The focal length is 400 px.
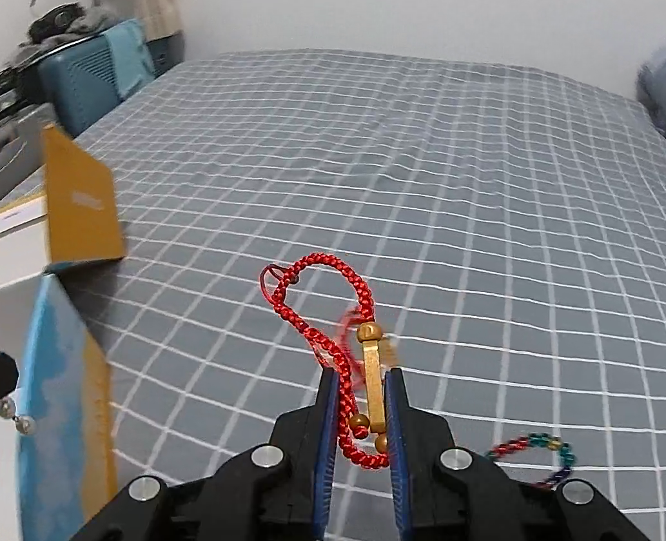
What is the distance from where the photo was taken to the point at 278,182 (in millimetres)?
592

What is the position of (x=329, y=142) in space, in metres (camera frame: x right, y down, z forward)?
(-0.009, -0.232, 0.694)

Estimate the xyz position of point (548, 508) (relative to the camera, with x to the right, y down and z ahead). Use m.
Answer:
(0.043, 0.048, 0.060)

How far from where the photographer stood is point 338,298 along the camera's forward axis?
0.394 m

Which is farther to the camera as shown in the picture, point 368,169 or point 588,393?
point 368,169

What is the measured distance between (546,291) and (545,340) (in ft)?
0.254

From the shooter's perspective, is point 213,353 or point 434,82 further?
point 434,82

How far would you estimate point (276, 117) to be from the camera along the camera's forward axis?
798mm

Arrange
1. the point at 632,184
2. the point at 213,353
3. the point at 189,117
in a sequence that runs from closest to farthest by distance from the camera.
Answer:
the point at 213,353
the point at 632,184
the point at 189,117

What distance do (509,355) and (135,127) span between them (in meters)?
0.922

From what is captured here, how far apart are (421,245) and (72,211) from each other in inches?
14.87

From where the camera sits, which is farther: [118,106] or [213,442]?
[118,106]

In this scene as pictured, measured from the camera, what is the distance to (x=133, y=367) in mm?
328

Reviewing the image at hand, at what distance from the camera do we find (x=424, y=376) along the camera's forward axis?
31.4 centimetres

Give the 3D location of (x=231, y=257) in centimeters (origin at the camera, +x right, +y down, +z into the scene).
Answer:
(-11.8, -1.5, 45.2)

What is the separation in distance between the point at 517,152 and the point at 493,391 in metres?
0.520

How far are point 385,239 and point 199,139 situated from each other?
49.2 cm

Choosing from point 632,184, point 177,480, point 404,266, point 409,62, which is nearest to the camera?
point 177,480

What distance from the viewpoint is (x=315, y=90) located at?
87.2 cm

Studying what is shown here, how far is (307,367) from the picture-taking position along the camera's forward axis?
0.328 metres

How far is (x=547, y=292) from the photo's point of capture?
38.6 centimetres

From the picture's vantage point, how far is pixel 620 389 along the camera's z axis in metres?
0.277

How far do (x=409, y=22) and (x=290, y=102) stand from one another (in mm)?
424
